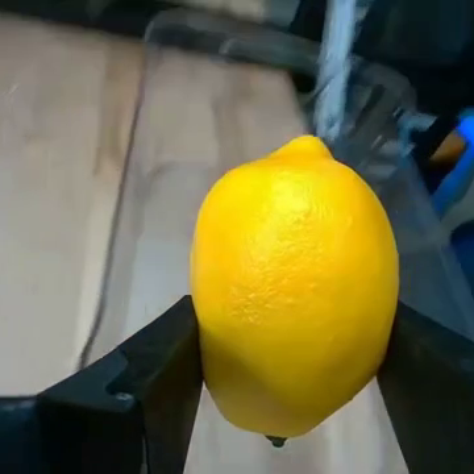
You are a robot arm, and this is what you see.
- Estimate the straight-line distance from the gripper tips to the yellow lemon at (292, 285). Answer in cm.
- That's about 2.9 centimeters.
